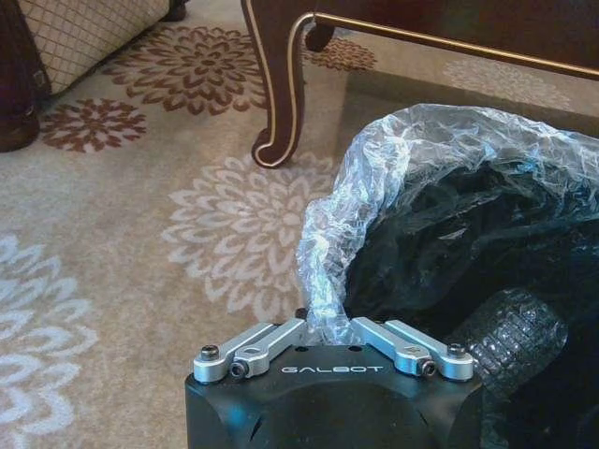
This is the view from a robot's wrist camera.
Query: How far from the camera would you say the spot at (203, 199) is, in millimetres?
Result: It's 724 millimetres away.
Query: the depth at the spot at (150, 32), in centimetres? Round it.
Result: Around 121 centimetres.
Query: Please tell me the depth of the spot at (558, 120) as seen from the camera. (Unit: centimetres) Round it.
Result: Somewhere near 121 centimetres.
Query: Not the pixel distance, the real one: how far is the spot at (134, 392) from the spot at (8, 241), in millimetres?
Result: Somewhere around 345 millimetres.
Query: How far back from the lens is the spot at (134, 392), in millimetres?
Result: Depth: 470 millimetres.
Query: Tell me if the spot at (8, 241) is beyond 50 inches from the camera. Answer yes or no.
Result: no
